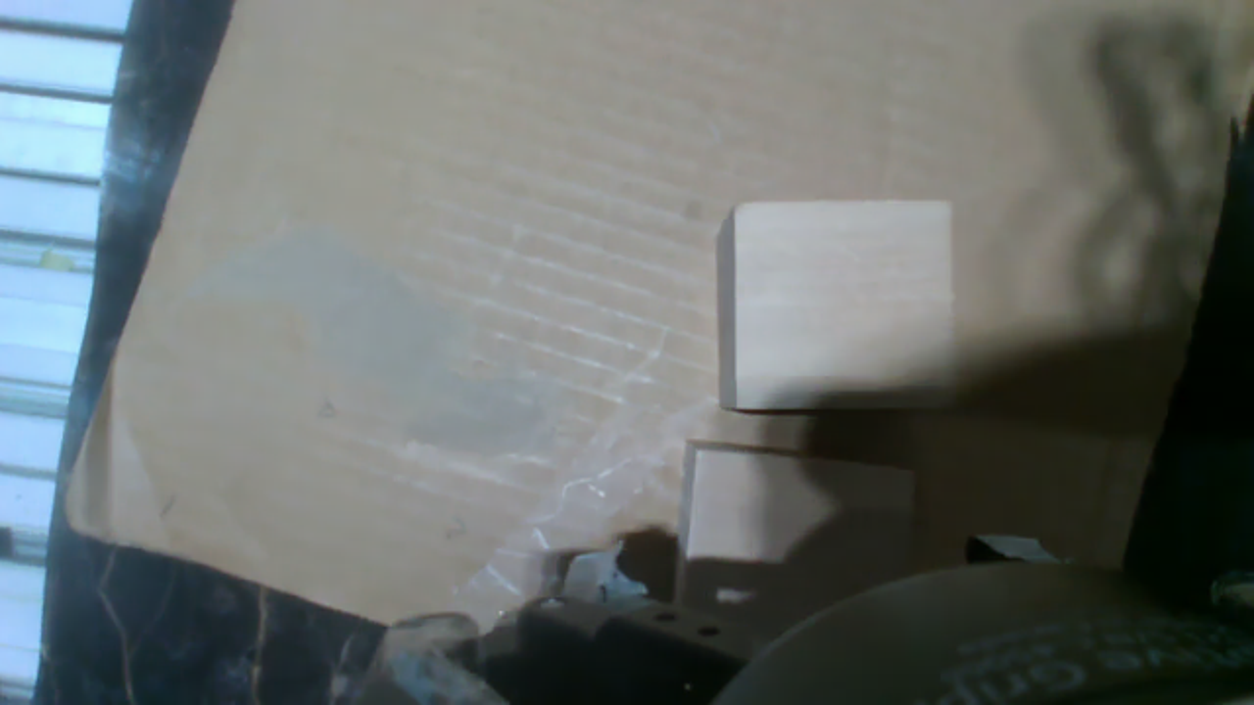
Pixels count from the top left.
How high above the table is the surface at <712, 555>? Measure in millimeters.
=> Approximately 57 mm.
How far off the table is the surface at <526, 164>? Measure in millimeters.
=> Approximately 0 mm.
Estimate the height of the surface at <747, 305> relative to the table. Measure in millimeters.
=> Approximately 53 mm.
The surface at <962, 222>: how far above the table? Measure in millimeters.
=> Approximately 0 mm.
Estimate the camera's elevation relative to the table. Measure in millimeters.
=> Approximately 260 mm.
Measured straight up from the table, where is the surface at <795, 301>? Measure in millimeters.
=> Approximately 52 mm.
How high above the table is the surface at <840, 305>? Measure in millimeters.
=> Approximately 52 mm.
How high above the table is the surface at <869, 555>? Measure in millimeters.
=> Approximately 56 mm.
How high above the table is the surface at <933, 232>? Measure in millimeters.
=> Approximately 52 mm.
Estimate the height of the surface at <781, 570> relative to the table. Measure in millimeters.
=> Approximately 56 mm.
